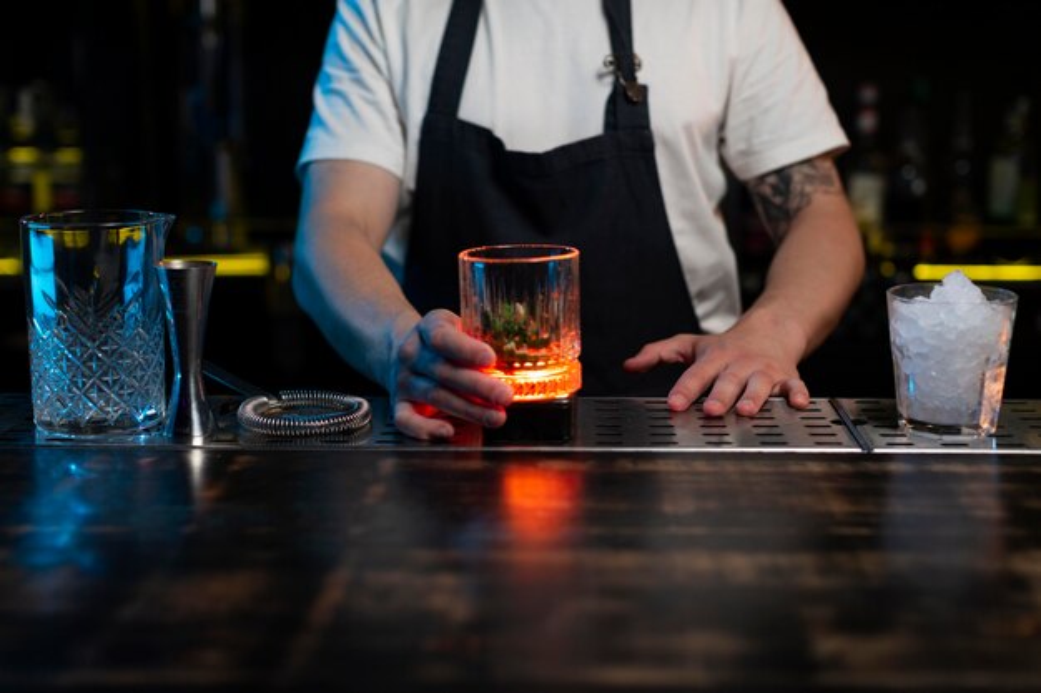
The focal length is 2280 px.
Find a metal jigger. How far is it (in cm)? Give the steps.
Position in the image: (188, 343)
Endpoints: (185, 260), (193, 441)
Size in the image = √((193 − 185)² + (441 − 260)²) = 181 px
Physical size ≈ 12.6 cm
Distance = focal length × physical size ÷ size in the image = 2280 × 12.6 ÷ 181 = 158.7 cm
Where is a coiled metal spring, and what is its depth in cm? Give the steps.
Position in the image: (305, 414)
Endpoints: (238, 414), (371, 412)
Size in the image = √((371 − 238)² + (414 − 412)²) = 133 px
Physical size ≈ 9.6 cm
Distance = focal length × physical size ÷ size in the image = 2280 × 9.6 ÷ 133 = 164.6 cm
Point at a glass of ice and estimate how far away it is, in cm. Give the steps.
Position in the image: (950, 354)
Endpoints: (950, 434), (952, 273)
Size in the image = √((952 − 950)² + (434 − 273)²) = 161 px
Physical size ≈ 11.2 cm
Distance = focal length × physical size ÷ size in the image = 2280 × 11.2 ÷ 161 = 158.6 cm
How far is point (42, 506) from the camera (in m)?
1.45
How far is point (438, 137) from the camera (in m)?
2.14
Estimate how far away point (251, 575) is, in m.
1.32
